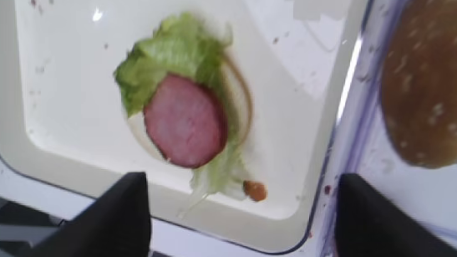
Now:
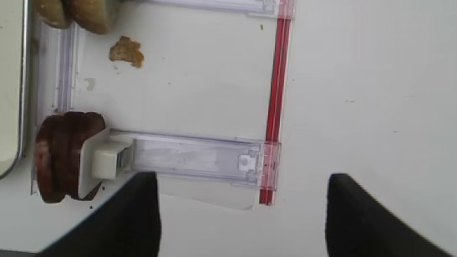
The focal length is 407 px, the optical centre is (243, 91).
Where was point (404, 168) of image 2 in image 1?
out of view
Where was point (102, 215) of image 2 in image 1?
on the gripper
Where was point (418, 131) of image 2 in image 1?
out of view
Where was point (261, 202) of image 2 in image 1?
out of view
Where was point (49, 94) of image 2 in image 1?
[335, 167]
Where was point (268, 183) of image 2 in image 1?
out of view
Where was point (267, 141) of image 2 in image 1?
out of view
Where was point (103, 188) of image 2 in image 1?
out of view
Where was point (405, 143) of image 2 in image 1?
out of view
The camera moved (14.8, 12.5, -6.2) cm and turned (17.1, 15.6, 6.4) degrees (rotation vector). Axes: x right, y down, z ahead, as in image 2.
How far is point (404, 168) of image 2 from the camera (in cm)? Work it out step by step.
Same point in image 1: out of view, so can't triangulate
Depth: about 32.7 cm
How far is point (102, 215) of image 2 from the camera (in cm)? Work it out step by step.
Same point in image 1: it moves with the camera, so can't triangulate
Depth: about 9.2 cm
